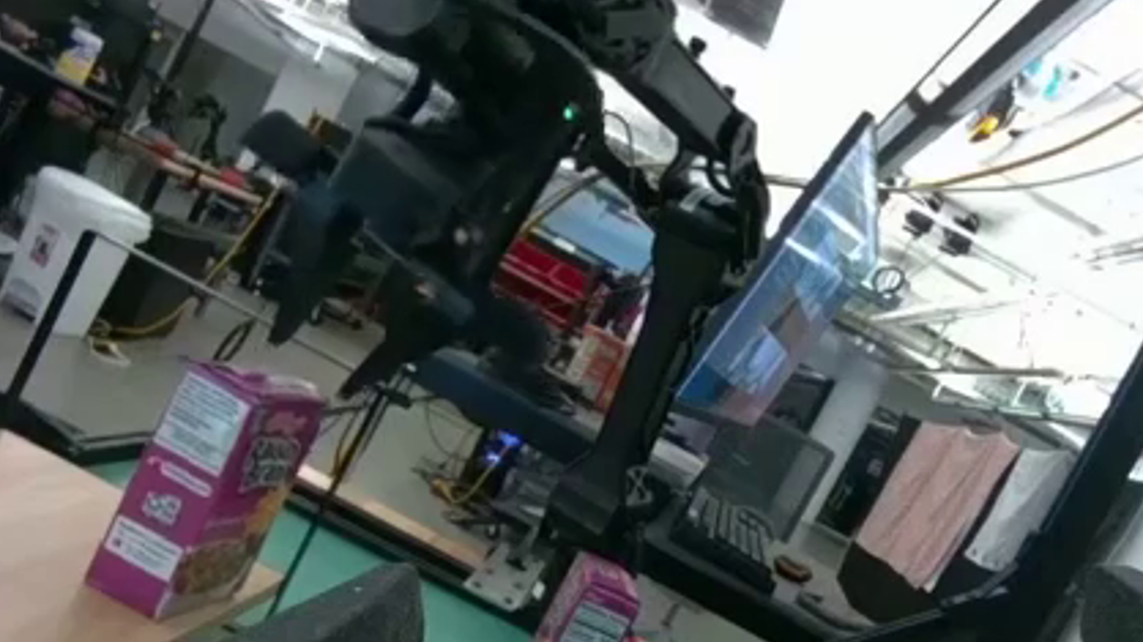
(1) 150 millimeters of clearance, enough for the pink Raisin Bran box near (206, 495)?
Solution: Yep
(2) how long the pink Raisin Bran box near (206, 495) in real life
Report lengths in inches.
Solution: 5.0 inches
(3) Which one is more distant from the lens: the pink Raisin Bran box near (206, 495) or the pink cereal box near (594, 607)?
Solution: The pink cereal box
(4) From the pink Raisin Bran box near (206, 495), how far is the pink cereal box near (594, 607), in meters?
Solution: 0.261 meters
